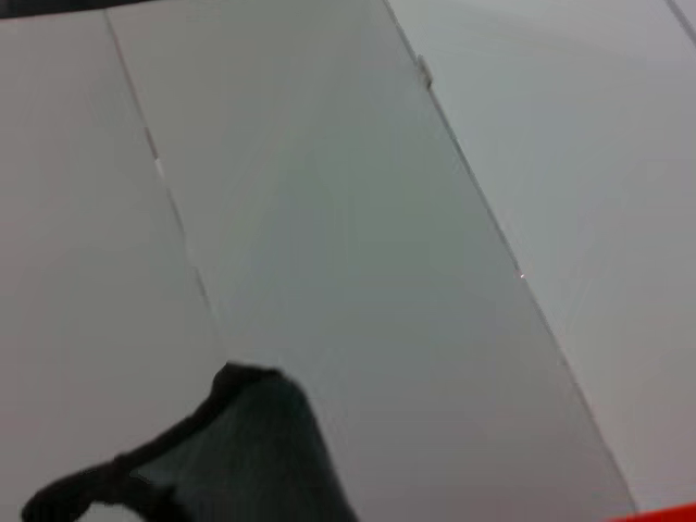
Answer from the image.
From the camera, how far is the point at (x=382, y=439)?

71.3 centimeters

Now determine: the point at (x=17, y=202) or the point at (x=430, y=59), which is farther from the camera?

The point at (x=430, y=59)

Depth of the point at (x=418, y=236) from the viewer?

83.7 centimeters

what is distance between the point at (x=382, y=439) and the point at (x=430, y=59)

53.2 centimeters

Where along the depth axis is the point at (x=524, y=311), counting from the camera?

81.0 centimeters

